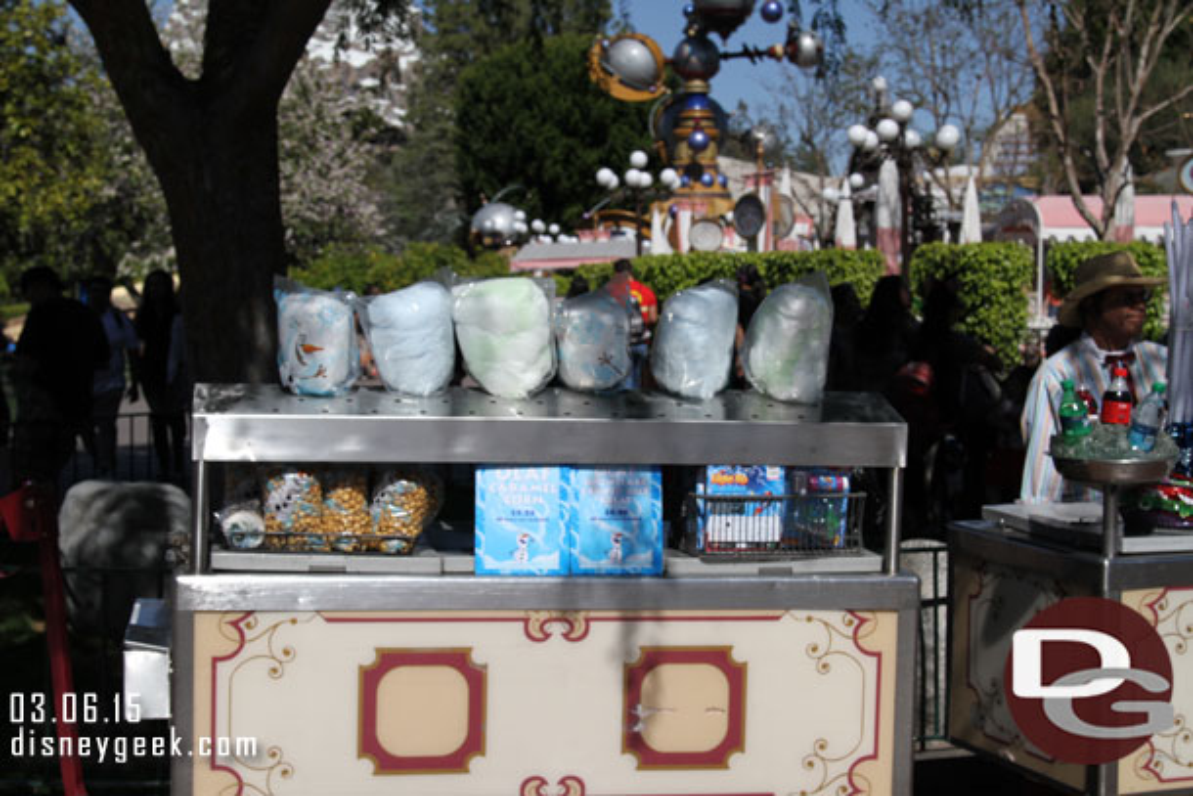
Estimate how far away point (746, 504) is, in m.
3.727
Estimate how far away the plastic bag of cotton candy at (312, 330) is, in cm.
373.6
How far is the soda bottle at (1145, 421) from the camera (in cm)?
377.3
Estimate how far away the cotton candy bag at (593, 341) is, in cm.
388.7
